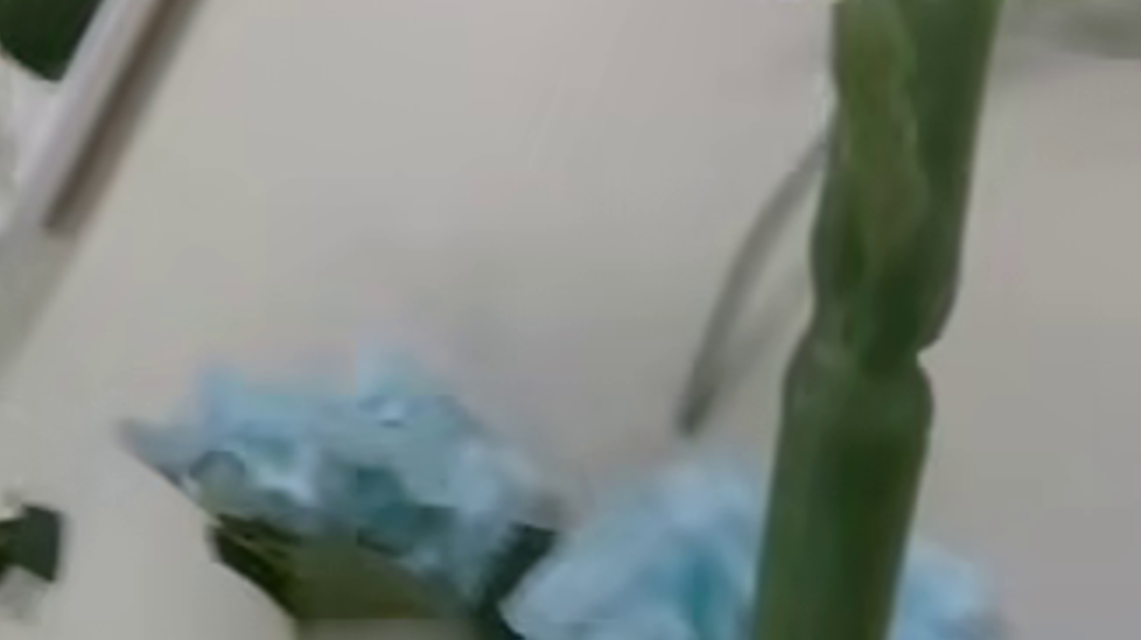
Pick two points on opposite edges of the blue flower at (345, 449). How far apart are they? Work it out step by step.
Actual span ~ 12.9 cm
Endpoints: (198, 398), (549, 520)
Span in pixels = sqrt((549 - 198)**2 + (520 - 398)**2) = 372 px
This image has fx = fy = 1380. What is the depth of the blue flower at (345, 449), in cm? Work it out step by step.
Distance from the camera = focal length * actual span / span in pixels = 1380 * 12.9 / 372 = 47.9 cm
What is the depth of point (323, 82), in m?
0.698
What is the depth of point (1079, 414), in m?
0.381
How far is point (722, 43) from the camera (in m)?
0.525
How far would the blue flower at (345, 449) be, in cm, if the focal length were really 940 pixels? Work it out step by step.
Distance from the camera = focal length * actual span / span in pixels = 940 * 12.9 / 372 = 32.6 cm
